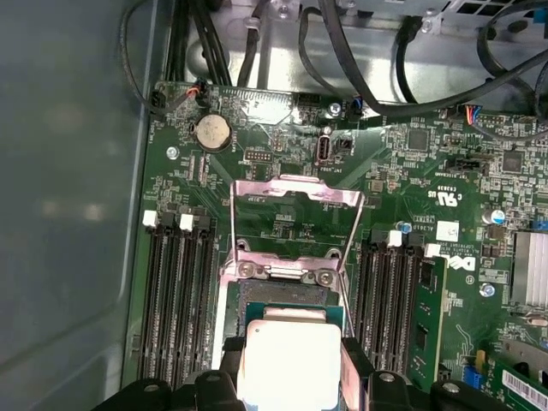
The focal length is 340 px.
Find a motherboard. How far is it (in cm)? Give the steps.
Position in the image: (408, 223)
Edge pixels: (138, 233), (541, 253)
Size in pixels = sqrt((541 - 138)**2 + (253 - 233)**2) = 403 px
Real size ~ 23.4 cm
Depth = focal length * real size / size in pixels = 340 * 23.4 / 403 = 19.7 cm
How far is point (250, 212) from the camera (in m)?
0.203
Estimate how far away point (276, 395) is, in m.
0.146
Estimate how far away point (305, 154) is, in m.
0.204
